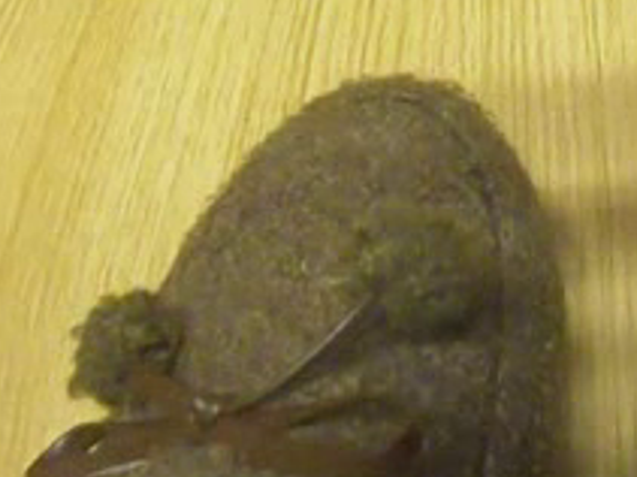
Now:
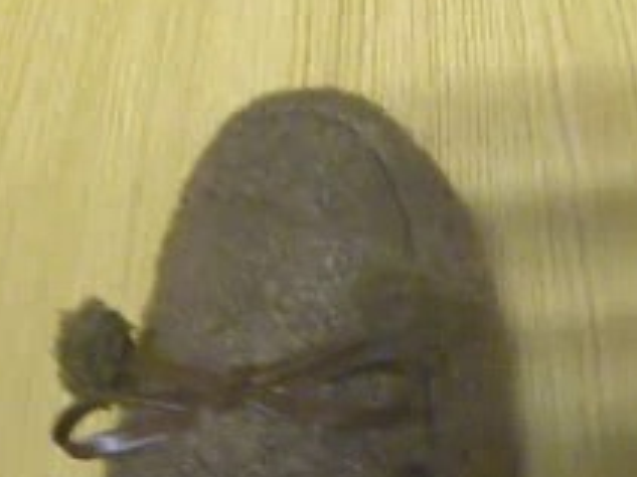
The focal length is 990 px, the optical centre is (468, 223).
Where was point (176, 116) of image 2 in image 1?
out of view
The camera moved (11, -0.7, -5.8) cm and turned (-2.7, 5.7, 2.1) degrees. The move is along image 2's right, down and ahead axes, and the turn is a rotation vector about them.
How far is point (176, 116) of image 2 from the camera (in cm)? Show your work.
In image 1: out of view, so can't triangulate
Depth: about 30.8 cm
